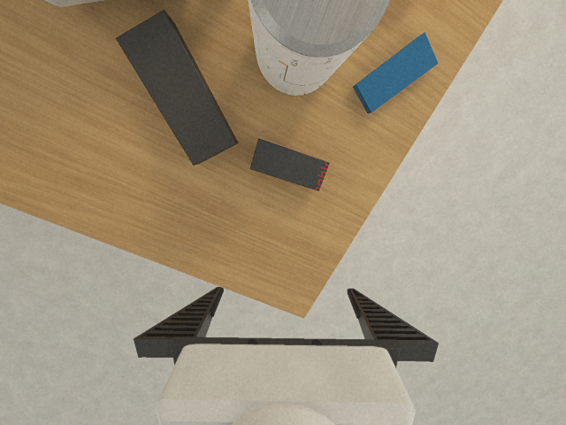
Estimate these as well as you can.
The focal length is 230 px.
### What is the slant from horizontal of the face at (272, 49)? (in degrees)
90

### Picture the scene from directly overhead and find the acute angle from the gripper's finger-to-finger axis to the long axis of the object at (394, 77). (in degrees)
36

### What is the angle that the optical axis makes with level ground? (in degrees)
73

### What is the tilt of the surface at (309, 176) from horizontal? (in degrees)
0

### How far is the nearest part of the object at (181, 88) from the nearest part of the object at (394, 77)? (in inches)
4.9

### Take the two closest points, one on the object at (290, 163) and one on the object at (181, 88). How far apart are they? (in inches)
0.7

